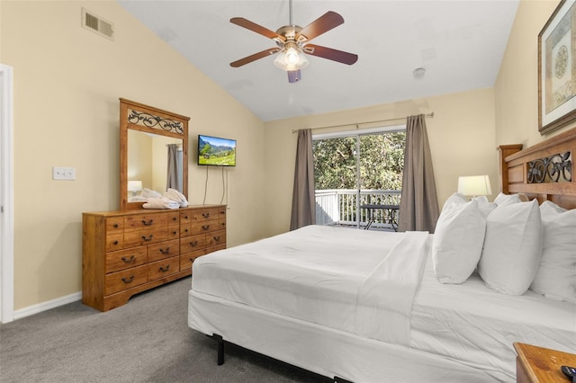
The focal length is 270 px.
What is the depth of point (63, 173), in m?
2.641
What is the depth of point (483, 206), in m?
1.773
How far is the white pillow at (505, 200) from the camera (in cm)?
168.5
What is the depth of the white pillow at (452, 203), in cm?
213.5
